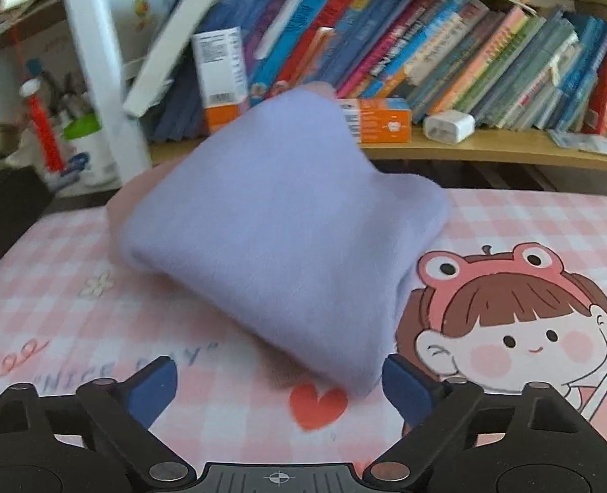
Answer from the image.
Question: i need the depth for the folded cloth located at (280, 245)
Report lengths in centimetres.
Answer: 22.6

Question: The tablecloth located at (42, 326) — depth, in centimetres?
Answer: 27.6

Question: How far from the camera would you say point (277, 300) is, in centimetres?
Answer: 20.2

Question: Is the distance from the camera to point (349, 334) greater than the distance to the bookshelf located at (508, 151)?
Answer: Nope.

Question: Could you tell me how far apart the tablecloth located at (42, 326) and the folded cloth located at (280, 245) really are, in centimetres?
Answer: 23.6

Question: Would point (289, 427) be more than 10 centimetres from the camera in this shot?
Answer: Yep.

